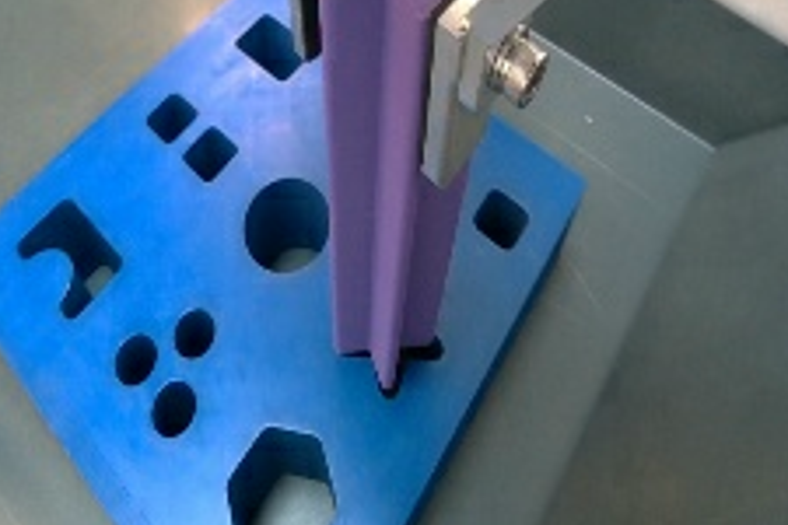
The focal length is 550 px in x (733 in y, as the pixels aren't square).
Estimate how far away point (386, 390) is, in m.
0.23
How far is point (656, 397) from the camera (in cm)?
23.8
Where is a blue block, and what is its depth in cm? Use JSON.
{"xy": [141, 292], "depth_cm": 25.2}
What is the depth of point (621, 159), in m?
0.35
